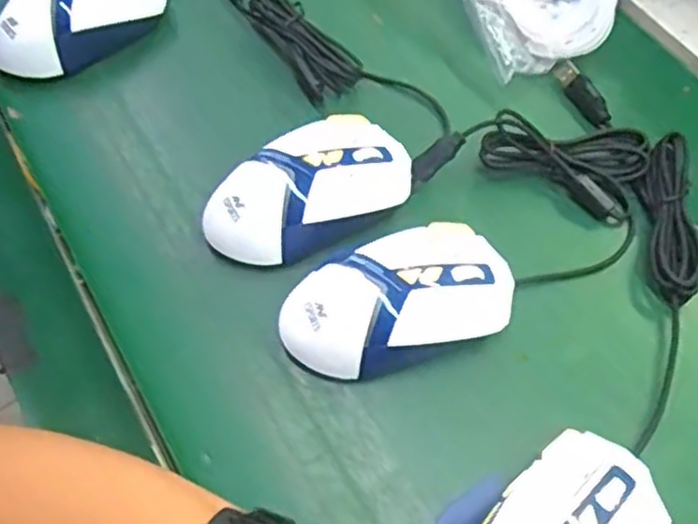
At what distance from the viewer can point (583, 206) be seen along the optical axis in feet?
1.405

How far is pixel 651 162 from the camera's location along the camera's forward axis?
0.425 m

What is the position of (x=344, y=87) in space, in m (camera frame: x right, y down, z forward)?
(-0.003, -0.117, 0.478)

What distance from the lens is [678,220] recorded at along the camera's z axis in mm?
402

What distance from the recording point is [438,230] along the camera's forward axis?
1.270ft

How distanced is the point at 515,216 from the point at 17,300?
0.294 m

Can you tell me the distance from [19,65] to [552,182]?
1.211ft

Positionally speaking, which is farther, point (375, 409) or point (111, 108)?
point (111, 108)

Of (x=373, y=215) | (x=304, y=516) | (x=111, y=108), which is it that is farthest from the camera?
(x=111, y=108)

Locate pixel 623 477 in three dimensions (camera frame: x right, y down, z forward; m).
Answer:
(0.125, 0.098, 0.326)

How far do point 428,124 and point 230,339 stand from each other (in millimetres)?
191

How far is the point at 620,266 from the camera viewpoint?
413mm

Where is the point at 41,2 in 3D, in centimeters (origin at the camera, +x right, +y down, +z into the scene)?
(-20.9, -17.6, 48.4)

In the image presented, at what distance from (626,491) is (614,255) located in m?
0.147

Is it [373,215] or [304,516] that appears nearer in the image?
[304,516]

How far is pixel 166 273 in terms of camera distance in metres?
0.424

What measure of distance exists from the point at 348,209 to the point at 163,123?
15.0 centimetres

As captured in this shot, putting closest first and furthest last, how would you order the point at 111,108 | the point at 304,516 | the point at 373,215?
the point at 304,516 → the point at 373,215 → the point at 111,108

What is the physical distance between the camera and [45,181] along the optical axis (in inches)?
18.33

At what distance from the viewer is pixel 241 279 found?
1.350 feet

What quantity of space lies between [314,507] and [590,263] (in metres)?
0.207

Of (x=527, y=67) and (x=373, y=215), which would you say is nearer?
(x=373, y=215)

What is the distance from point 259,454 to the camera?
0.363m
